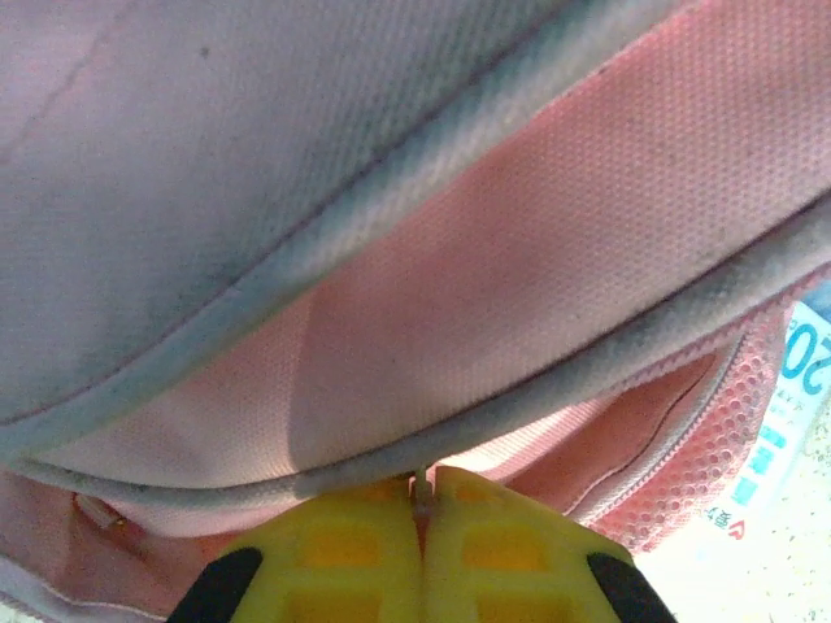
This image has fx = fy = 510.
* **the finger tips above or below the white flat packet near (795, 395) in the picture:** below
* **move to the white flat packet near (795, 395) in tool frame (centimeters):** right 16; down 6; forward 11
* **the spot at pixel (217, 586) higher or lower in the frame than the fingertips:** lower
